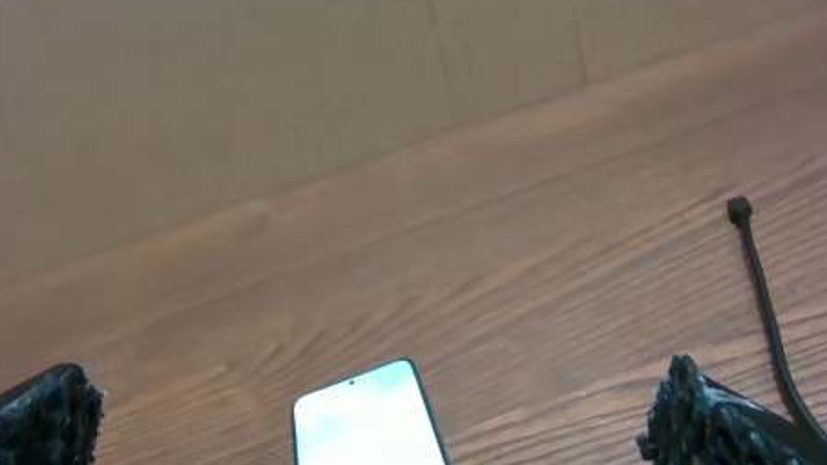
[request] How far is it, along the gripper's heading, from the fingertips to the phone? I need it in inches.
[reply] The forward distance from the fingertips along the gripper's axis to the phone is 5.5 inches.
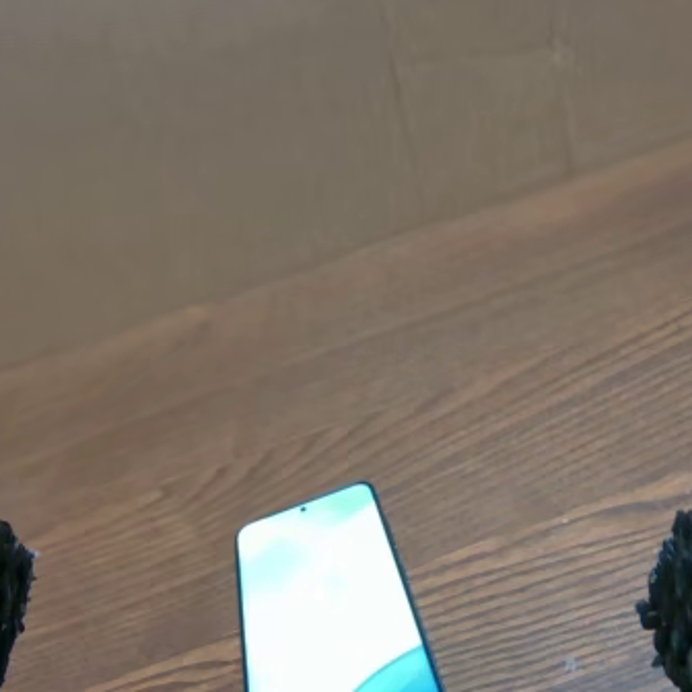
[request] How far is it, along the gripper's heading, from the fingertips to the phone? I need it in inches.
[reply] The forward distance from the fingertips along the gripper's axis to the phone is 5.0 inches.
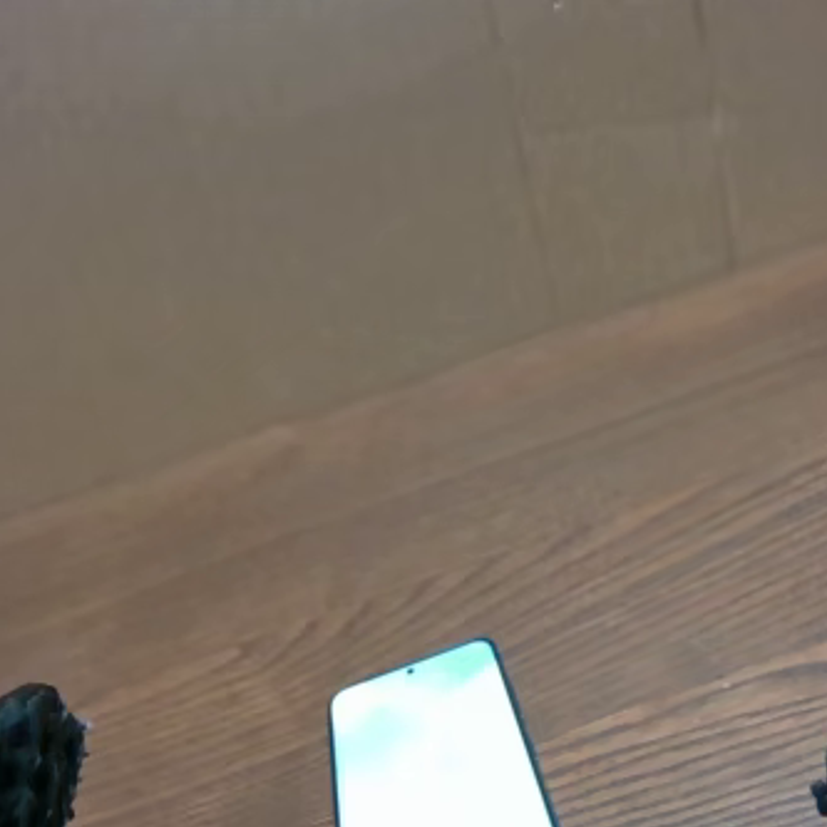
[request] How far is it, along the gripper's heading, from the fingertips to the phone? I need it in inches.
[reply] The forward distance from the fingertips along the gripper's axis to the phone is 5.0 inches.
